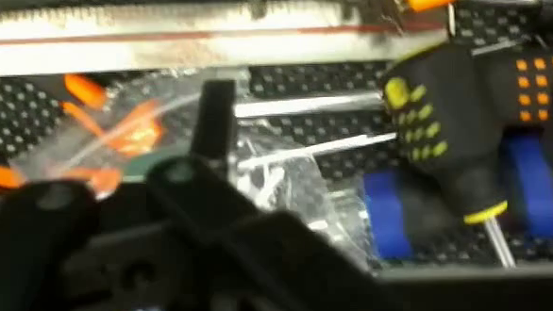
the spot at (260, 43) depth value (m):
0.36
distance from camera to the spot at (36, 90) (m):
0.39
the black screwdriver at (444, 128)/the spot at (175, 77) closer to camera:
black screwdriver at (444, 128)
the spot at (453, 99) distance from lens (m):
0.32
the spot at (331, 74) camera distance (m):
0.38
